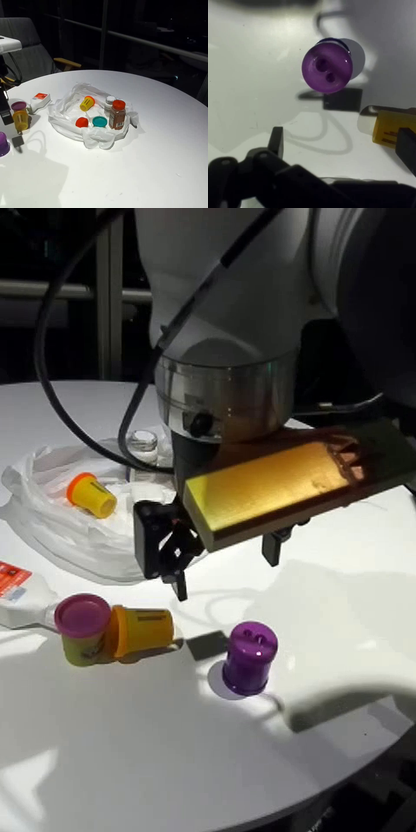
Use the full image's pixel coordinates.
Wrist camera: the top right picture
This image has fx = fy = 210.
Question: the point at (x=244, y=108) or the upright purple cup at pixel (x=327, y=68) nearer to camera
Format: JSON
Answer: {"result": "upright purple cup at pixel (x=327, y=68)"}

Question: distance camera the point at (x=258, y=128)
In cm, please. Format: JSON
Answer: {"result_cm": 28.8}

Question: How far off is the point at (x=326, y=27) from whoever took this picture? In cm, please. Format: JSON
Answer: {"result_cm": 22.9}

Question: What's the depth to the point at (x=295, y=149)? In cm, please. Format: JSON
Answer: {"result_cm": 29.2}

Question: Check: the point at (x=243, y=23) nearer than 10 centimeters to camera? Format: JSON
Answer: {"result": false}

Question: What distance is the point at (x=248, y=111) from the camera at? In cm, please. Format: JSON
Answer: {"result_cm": 28.0}

